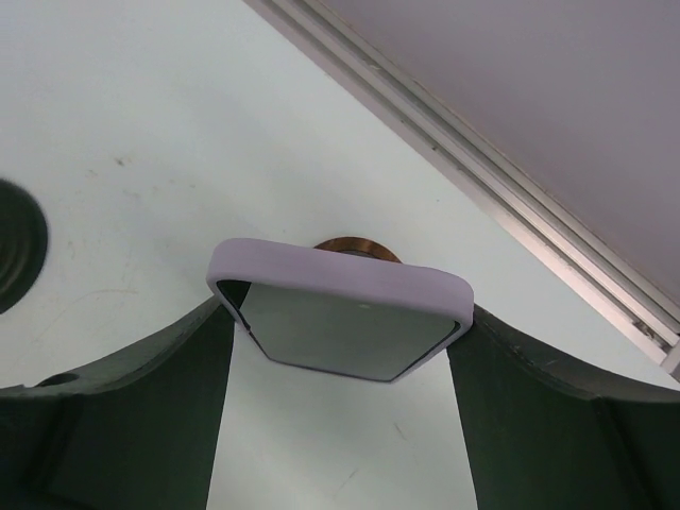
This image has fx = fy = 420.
Distance of point (18, 198) from the lens? I need it in centimetres. Leave out the unit.
30

Along the viewing direction, how far away is point (477, 209)? I need it in centimetres. Leave out the unit.
33

between point (33, 395) and point (506, 124) which is further from camera
point (506, 124)

Which one's nearer, point (207, 361) or point (315, 37)?
point (207, 361)

At what distance from the camera does point (204, 476) appear? I need it in centimetres. Leave out the unit.
11

